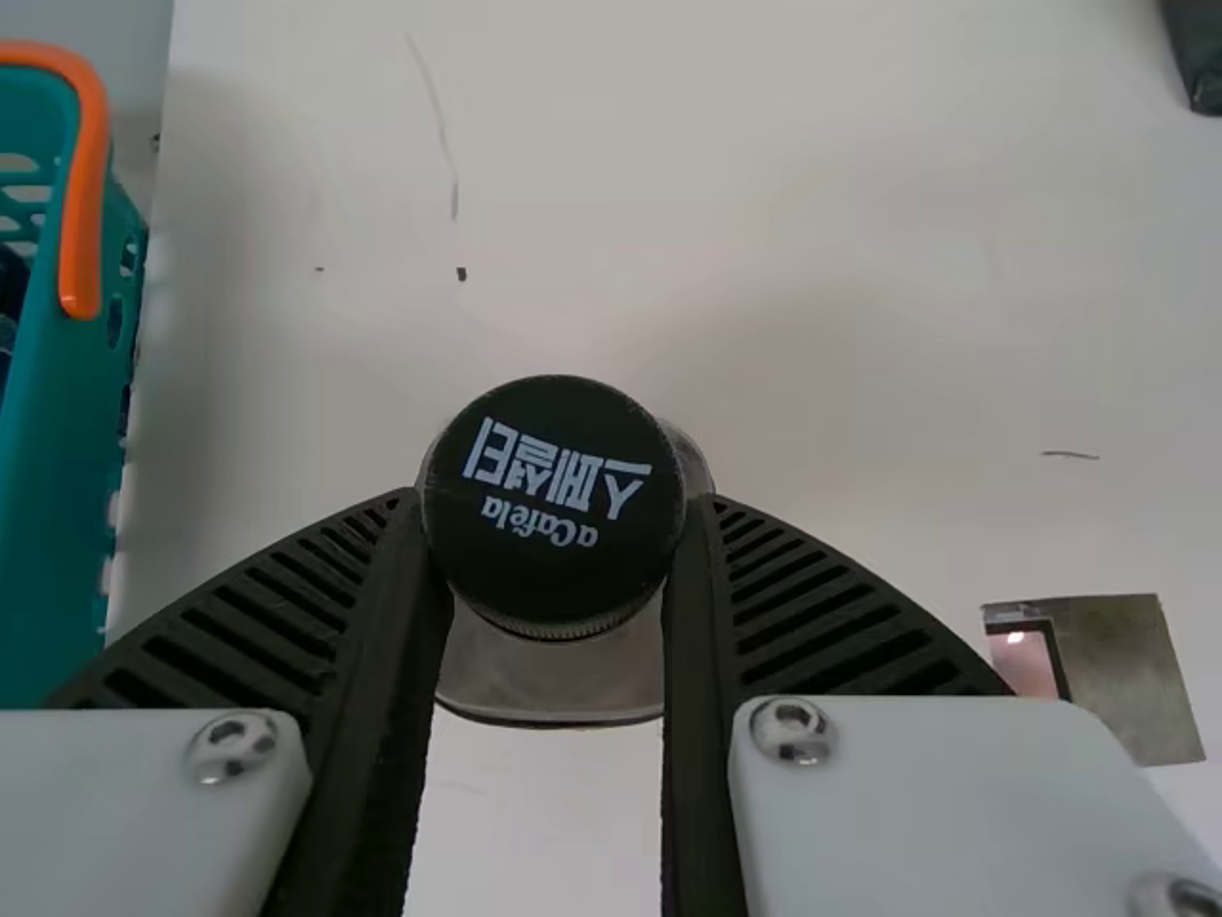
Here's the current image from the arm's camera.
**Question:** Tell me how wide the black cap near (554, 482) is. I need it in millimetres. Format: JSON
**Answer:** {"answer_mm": 38}

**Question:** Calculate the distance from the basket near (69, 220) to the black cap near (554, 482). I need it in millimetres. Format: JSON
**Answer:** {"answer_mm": 219}

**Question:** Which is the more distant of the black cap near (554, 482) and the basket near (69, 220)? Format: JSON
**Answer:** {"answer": "basket"}

